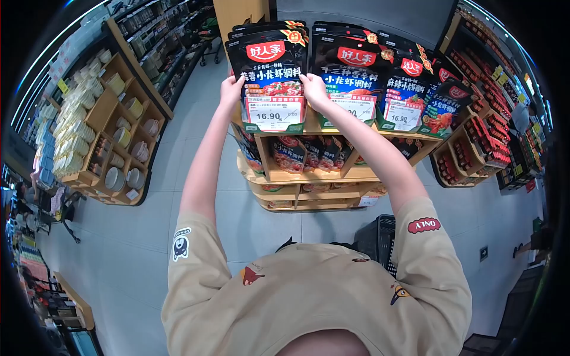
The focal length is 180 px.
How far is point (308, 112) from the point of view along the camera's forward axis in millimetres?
511

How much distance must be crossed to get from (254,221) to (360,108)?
3.996 ft

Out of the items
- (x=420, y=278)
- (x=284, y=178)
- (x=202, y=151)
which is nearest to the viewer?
(x=420, y=278)

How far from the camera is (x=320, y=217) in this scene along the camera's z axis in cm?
145.6

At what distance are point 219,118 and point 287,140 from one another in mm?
355

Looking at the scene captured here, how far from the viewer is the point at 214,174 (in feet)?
1.124

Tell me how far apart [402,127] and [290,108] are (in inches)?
14.52

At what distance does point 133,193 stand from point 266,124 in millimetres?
1873

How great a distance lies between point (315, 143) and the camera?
693mm

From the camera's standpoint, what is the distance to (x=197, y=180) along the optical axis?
0.306 meters

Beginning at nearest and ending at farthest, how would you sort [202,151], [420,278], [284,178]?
[420,278]
[202,151]
[284,178]

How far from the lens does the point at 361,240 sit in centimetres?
147.0

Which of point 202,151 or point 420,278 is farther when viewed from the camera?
point 202,151

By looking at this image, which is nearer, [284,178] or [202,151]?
[202,151]

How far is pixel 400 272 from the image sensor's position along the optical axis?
195 millimetres

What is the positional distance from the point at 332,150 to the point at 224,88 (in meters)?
0.469

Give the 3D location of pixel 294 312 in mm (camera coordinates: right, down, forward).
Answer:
(14, 145, 170)

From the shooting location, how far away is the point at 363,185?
113.5 cm

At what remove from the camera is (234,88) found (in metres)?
0.378

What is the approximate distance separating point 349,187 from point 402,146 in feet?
1.636

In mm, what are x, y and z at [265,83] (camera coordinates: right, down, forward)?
(-43, -256, 407)

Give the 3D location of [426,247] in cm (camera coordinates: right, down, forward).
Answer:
(18.3, 8.0, 16.7)
